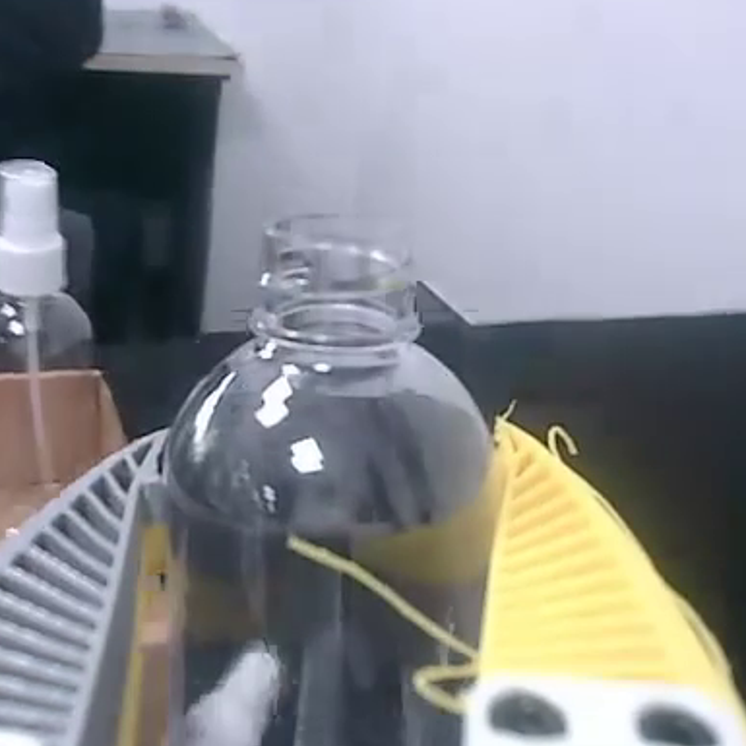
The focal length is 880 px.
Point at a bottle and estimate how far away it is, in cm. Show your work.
Position in the image: (334, 438)
Edge pixels: (167, 497), (497, 497)
Span in the image = 497 - 167 = 330 px
Actual span ~ 4.1 cm
Depth = focal length * actual span / span in the image = 880 * 4.1 / 330 = 10.9 cm
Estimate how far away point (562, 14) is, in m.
1.081
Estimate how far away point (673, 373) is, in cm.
53.0
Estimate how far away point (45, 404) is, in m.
0.326
